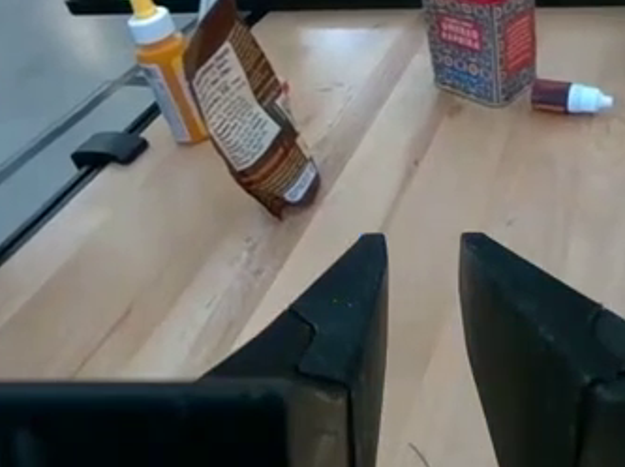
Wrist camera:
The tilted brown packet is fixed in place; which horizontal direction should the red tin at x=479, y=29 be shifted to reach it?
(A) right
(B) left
(B)
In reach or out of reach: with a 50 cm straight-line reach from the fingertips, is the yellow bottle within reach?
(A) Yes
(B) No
(A)
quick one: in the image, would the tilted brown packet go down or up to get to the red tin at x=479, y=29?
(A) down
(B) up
(B)
